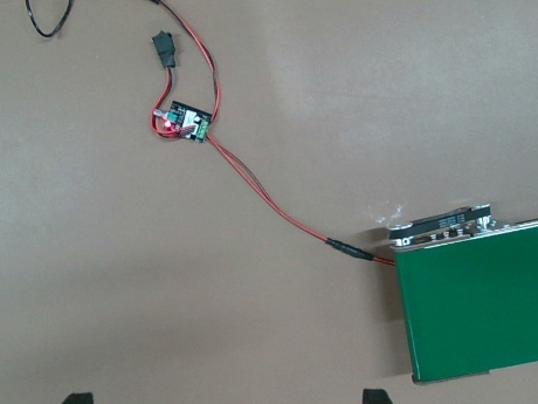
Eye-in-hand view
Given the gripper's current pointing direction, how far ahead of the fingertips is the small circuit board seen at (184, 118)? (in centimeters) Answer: 37.5 centimeters.
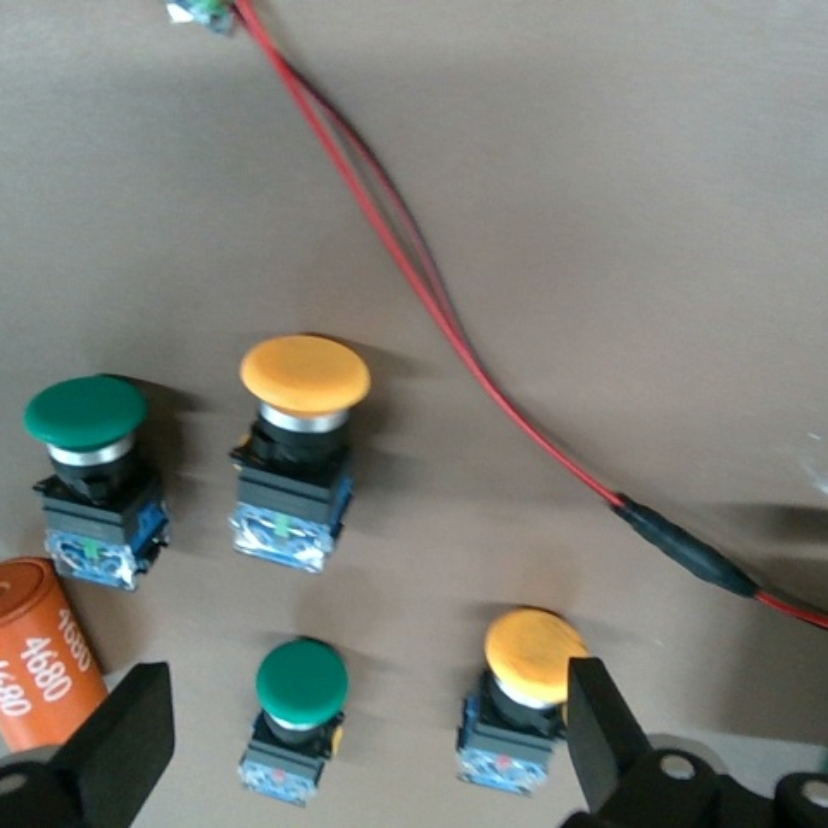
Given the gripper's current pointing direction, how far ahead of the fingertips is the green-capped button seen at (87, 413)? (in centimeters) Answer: 7.0 centimeters.
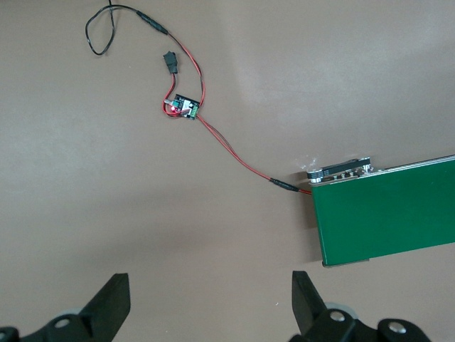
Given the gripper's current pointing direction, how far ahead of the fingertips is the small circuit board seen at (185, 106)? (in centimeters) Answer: 37.3 centimeters.
